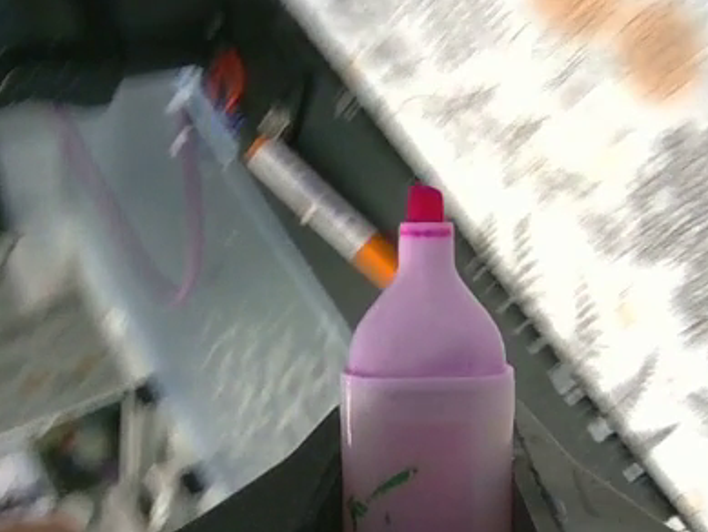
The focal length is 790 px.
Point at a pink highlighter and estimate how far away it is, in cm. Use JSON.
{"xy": [426, 485], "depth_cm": 10.3}
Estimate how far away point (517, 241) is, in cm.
31.4
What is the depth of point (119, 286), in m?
0.797
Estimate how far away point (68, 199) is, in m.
0.843
